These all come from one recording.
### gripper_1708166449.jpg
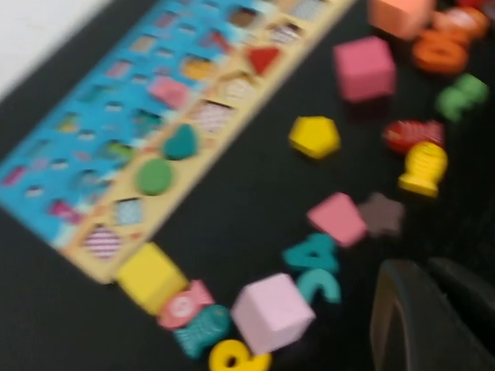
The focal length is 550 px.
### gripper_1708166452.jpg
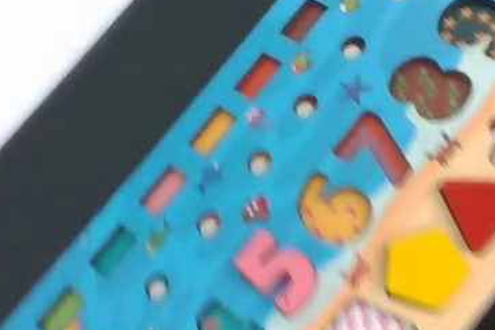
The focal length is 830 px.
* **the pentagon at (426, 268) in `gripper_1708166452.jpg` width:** 1.3 inches
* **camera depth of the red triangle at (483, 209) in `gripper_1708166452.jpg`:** 14.3 inches
